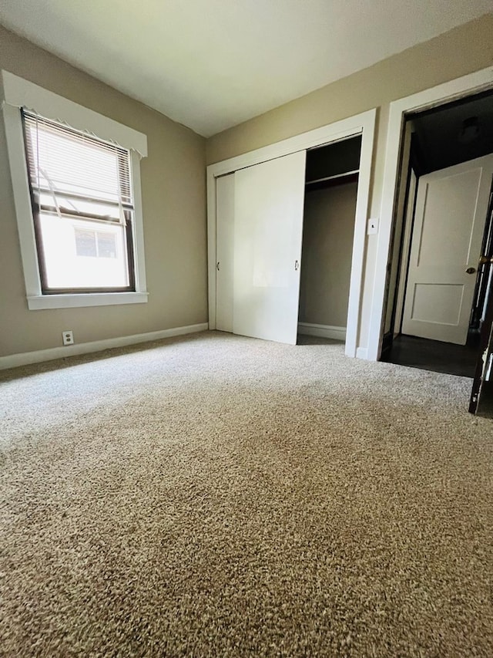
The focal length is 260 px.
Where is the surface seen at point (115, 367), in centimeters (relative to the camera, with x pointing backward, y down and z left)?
(-216, 32, 109)

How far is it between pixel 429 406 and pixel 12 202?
3.30 metres

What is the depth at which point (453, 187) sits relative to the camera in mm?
2943

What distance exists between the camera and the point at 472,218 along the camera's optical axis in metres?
2.83

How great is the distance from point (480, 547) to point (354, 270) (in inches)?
84.1

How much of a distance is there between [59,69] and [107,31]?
22.9 inches

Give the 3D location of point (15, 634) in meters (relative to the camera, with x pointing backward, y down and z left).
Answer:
(-0.54, 0.63, 0.47)

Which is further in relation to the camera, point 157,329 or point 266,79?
point 157,329

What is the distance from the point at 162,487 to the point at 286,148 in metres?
3.15

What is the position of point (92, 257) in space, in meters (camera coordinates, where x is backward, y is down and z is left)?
(-2.58, -0.71, 1.52)

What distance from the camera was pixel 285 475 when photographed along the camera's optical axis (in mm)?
1003

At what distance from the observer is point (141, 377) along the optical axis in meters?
1.96

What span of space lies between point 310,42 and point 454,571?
3.06m

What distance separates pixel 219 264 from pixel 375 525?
10.6 feet

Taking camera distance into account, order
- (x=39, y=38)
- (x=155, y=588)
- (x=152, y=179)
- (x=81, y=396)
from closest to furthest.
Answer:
(x=155, y=588) < (x=81, y=396) < (x=39, y=38) < (x=152, y=179)

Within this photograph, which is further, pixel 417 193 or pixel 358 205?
pixel 417 193

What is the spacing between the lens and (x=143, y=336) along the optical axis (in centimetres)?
303

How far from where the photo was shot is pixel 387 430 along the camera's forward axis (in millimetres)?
1302

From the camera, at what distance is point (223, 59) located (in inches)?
84.4

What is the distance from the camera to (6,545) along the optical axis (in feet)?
2.37

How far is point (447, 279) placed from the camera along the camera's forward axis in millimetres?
3090

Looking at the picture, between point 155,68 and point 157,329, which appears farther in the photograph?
point 157,329

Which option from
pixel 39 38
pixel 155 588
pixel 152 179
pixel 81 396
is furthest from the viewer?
pixel 152 179
